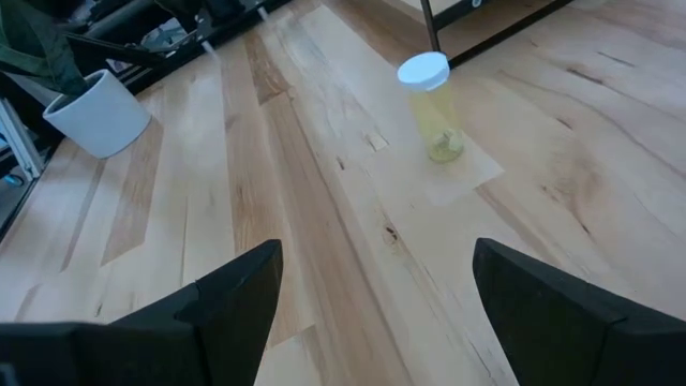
Tell me how wide the white pot is. (Unit: mm)
92 millimeters.

Which one is deeper in the image, the white pot or the pale yellowish bottle?
The white pot.

what is distance between the pale yellowish bottle at (424,70) and the white pot at (103,119)
(Unit: mm)
424 millimeters.

